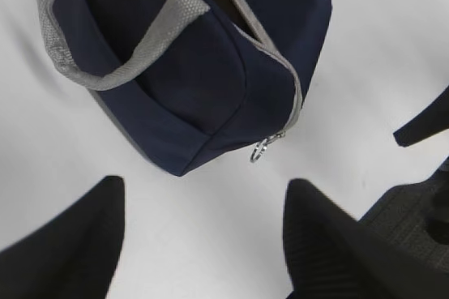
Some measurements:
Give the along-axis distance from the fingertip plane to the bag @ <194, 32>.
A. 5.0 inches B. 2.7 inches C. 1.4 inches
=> A. 5.0 inches
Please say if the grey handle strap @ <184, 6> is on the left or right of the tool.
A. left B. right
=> A. left
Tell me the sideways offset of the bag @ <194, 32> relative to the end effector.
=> left: 0.3 inches
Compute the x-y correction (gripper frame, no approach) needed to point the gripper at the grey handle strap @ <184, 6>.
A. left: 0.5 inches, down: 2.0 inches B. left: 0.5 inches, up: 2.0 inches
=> B. left: 0.5 inches, up: 2.0 inches
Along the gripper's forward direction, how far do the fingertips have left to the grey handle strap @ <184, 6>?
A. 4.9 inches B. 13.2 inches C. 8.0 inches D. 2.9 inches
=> A. 4.9 inches
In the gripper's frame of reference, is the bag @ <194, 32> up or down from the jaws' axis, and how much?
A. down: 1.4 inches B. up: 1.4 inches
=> B. up: 1.4 inches
